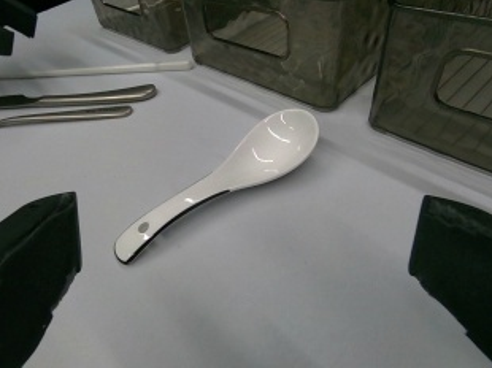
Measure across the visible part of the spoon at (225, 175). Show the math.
Actual span ≈ 12.9 cm
Opposite edges: (116, 241), (315, 122)
Span in the image = sqrt((315 - 116)^2 + (241 - 122)^2) = 232 px
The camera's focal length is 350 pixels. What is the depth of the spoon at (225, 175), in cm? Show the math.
Depth = focal length * actual span / span in the image = 350 * 12.9 / 232 = 19.5 cm
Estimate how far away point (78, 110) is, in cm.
29.7
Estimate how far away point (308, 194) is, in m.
0.190
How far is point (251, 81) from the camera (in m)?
0.275
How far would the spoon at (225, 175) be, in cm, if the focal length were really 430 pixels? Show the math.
Depth = focal length * actual span / span in the image = 430 * 12.9 / 232 = 23.9 cm
